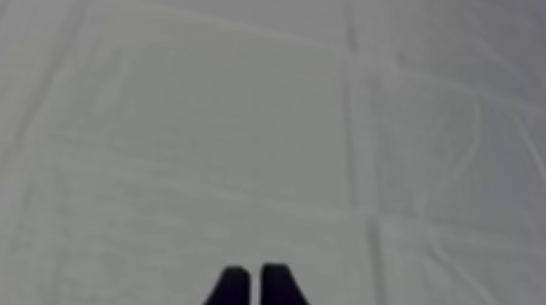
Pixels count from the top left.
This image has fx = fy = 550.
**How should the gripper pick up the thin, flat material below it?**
Pinch a raised fold and lift gently

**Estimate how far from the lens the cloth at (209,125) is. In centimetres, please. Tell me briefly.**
38.0 cm from the camera.

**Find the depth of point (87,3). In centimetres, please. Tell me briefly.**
45.0 cm or so.

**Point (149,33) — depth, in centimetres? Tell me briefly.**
Roughly 43.9 cm from the viewpoint.

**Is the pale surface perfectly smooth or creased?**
Creased, with visible fold lines

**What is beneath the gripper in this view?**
A pale, creased cloth-like sheet

